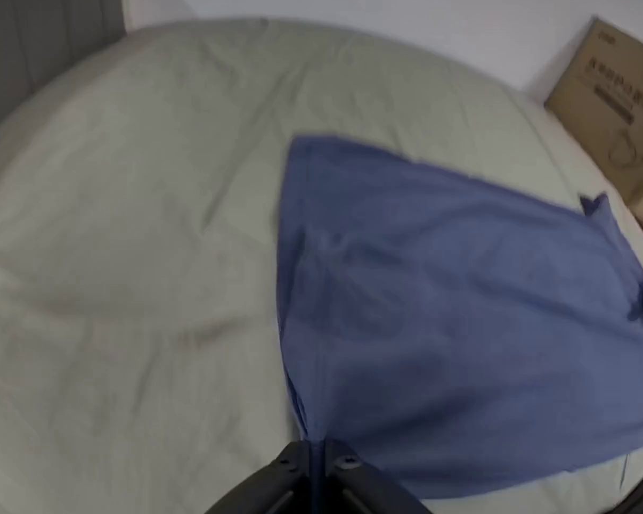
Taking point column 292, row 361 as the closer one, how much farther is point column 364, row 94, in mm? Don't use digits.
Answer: Two hundred fifty-two millimetres.
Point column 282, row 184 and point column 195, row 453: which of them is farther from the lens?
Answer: Point column 282, row 184.
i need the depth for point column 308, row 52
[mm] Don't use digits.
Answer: Five hundred twenty-three millimetres.
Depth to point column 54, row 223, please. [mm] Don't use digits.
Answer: One hundred ninety-six millimetres.
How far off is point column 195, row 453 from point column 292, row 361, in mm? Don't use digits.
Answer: Seventy-four millimetres.
